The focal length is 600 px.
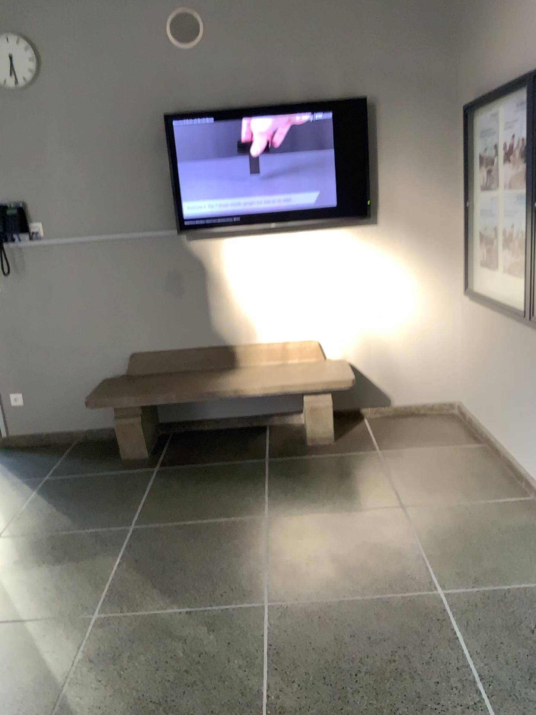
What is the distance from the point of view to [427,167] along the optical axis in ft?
12.7

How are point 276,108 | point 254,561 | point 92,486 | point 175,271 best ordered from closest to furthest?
point 254,561, point 92,486, point 276,108, point 175,271

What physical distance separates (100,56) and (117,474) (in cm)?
259

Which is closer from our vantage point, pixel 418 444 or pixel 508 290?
pixel 508 290

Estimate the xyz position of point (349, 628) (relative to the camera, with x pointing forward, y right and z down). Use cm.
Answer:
(220, 29, 100)

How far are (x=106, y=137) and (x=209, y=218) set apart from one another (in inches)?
32.6

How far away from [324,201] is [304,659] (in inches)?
107

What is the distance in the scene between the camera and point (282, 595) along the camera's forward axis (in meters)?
2.42

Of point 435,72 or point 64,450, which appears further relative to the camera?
point 64,450

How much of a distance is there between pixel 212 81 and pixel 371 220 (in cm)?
133

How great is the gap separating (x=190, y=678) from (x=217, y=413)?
6.70 feet

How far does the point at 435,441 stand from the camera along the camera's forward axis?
3742mm

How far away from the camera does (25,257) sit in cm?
405

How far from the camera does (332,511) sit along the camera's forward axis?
9.92 ft

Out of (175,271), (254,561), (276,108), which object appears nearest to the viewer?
(254,561)

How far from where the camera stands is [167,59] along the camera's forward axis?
12.2 feet

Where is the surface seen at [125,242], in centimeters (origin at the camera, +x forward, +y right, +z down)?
(402, -96, -75)

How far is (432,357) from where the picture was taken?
4.20 meters

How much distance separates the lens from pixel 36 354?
13.8 ft

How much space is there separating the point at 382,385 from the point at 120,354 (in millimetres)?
1859

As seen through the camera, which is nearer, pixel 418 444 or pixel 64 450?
pixel 418 444

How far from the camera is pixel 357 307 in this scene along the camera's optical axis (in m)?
4.10

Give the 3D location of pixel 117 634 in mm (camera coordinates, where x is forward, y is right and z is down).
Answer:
(2275, -575, 1055)
